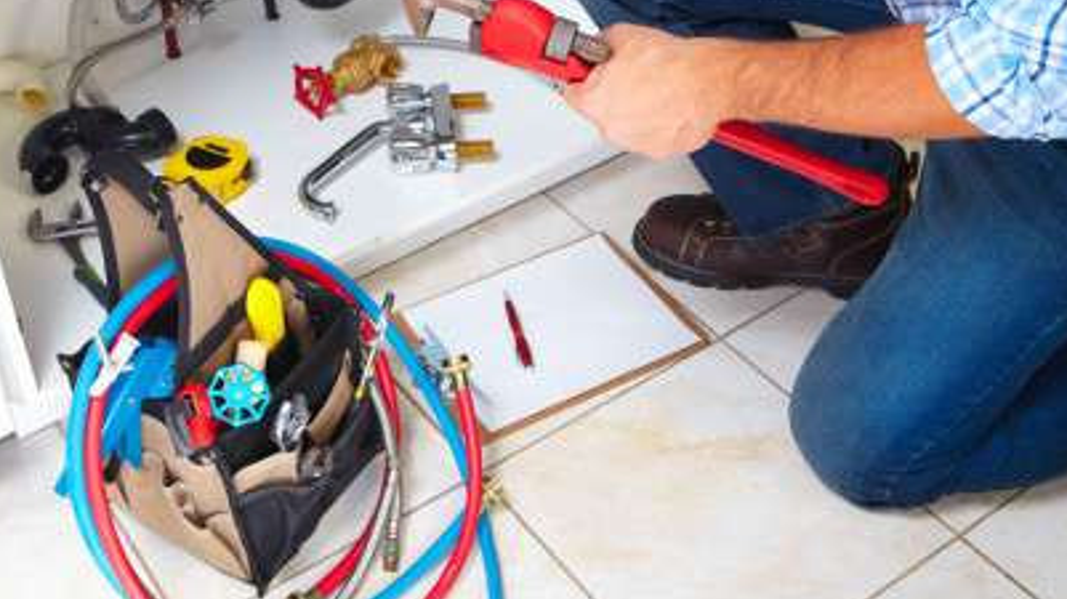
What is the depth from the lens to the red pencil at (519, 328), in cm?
149.0
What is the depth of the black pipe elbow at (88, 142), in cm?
166.9
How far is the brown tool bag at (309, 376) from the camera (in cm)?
120.9
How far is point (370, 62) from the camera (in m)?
1.769
